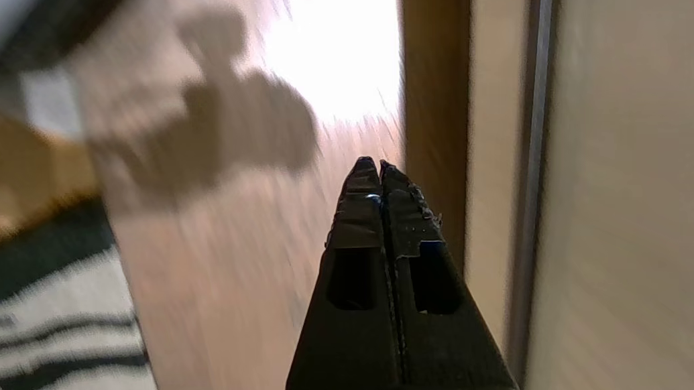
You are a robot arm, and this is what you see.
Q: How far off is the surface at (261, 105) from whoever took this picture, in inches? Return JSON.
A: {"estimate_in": 21.1}
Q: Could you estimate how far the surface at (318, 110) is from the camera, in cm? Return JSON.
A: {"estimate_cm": 54.7}
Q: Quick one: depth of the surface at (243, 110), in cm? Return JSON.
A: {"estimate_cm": 53.3}
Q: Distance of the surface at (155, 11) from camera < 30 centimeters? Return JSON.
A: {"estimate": false}
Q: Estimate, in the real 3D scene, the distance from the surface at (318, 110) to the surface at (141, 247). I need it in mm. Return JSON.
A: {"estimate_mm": 295}
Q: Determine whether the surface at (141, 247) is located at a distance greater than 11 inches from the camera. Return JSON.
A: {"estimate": true}
